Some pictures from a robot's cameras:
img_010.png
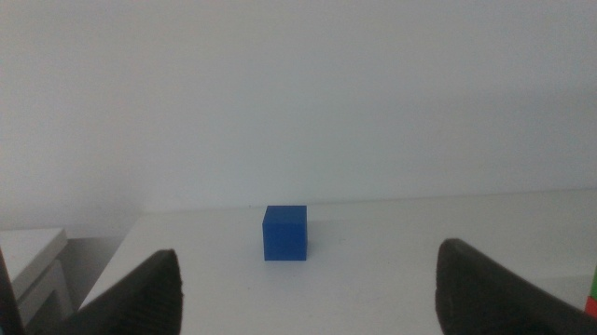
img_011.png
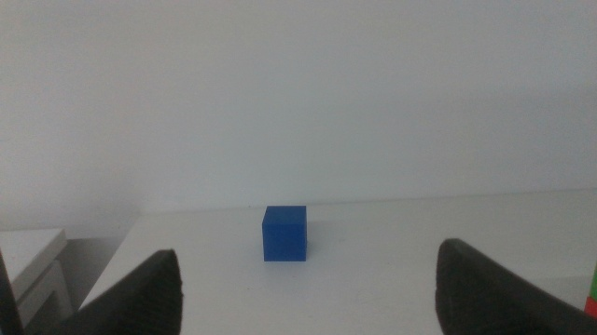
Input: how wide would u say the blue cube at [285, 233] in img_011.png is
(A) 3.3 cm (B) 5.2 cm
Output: B
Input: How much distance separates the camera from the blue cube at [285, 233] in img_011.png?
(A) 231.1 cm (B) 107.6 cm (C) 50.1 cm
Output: C
